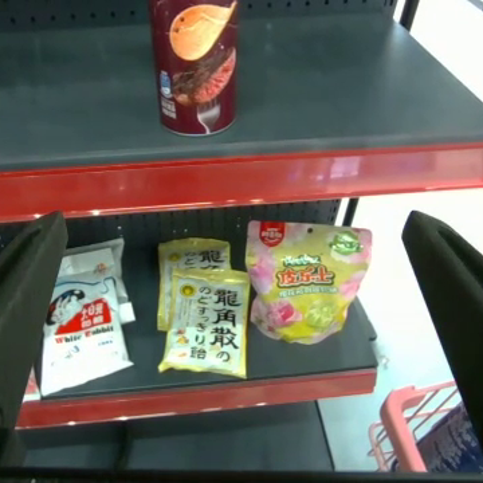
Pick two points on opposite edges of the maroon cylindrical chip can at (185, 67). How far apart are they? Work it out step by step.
Real size ≈ 6.1 cm
Edge pixels: (156, 67), (235, 67)
Apparent size = 235 − 156 = 79 px
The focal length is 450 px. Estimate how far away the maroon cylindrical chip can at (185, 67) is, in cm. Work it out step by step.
Depth = focal length × real size / apparent size = 450 × 6.1 / 79 = 34.7 cm
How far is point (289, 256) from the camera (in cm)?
63.6
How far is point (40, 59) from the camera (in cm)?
50.7
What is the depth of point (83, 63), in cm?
49.5
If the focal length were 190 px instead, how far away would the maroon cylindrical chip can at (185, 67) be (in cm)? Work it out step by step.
Depth = focal length × real size / apparent size = 190 × 6.1 / 79 = 14.7 cm
